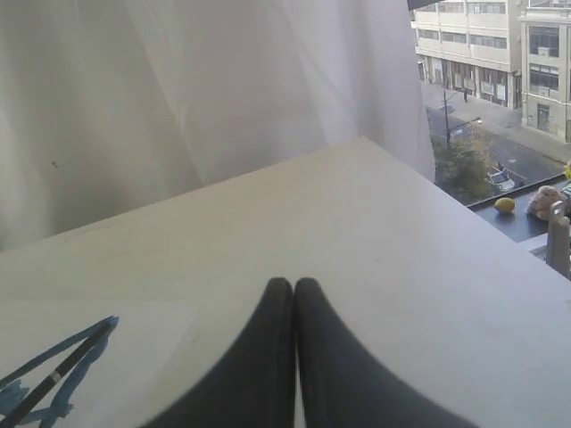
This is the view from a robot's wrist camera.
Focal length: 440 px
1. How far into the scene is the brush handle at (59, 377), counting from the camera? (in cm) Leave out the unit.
39
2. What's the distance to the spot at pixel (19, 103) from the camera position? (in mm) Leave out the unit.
719
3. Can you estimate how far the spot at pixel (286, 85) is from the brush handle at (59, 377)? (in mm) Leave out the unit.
565
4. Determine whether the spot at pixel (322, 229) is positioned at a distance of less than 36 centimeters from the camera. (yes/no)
No.
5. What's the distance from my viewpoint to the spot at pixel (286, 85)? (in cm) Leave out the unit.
78
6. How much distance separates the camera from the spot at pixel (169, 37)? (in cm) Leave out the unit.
72
